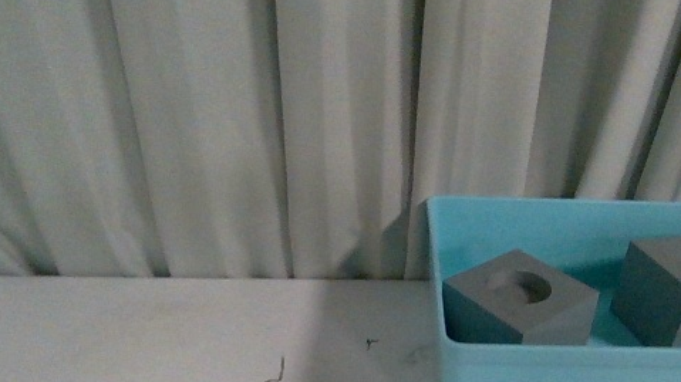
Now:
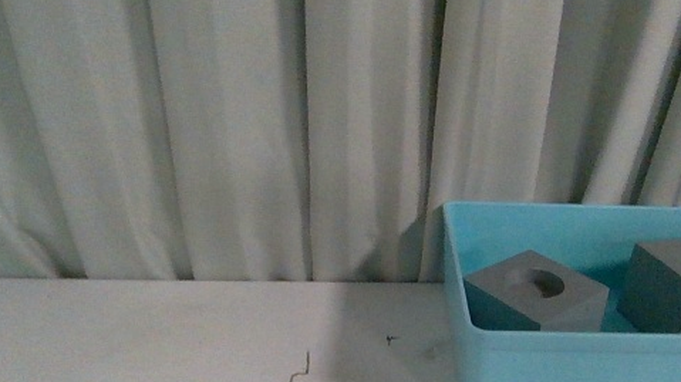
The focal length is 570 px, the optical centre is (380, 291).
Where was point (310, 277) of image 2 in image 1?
[291, 274]
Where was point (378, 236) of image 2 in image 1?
[361, 231]
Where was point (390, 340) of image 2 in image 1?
[370, 343]
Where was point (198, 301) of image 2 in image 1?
[173, 301]
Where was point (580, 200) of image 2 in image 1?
[573, 194]
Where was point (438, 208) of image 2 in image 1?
[422, 202]
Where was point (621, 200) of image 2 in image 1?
[618, 193]
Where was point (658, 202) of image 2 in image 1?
[657, 195]
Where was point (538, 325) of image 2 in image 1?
[519, 335]
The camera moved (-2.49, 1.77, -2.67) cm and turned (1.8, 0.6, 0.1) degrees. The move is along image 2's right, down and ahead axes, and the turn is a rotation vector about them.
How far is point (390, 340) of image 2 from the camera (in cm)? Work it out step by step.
Match in image 1: (370, 343)
Lens distortion: small
With the camera's turn undone = (370, 343) rotated by (-1.8, -0.6, -0.1) degrees = (364, 361)
Shift in x = 364 − 390 = -26 px
Pixels from centre = 364 − 380 = -16 px
Depth = (focal length × move right − pixels from centre × move ahead) / shift = (570 × (-2.49) − (-16) × (-2.67)) / (-26) = (-1419.3 − 42.72) / (-26) = -1462.02 / (-26) = 56.2 cm
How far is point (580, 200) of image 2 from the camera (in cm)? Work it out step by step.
Match in image 1: (573, 194)
Lens distortion: small
With the camera's turn undone = (573, 194) rotated by (-1.8, -0.6, -0.1) degrees = (565, 212)
Shift in x = 565 − 580 = -15 px
Pixels from centre = 565 − 380 = 185 px
Depth = (focal length × move right − pixels from centre × move ahead) / shift = (570 × (-2.49) − 185 × (-2.67)) / (-15) = (-1419.3 − (-493.95)) / (-15) = -925.35 / (-15) = 61.7 cm
